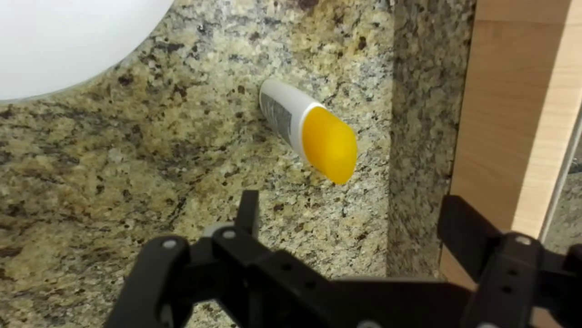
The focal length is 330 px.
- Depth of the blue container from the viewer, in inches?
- Blue container not found.
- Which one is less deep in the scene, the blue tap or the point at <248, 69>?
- No blue tap in view.
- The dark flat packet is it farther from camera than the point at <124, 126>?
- Not visible.
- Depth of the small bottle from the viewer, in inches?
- 7.4 inches.
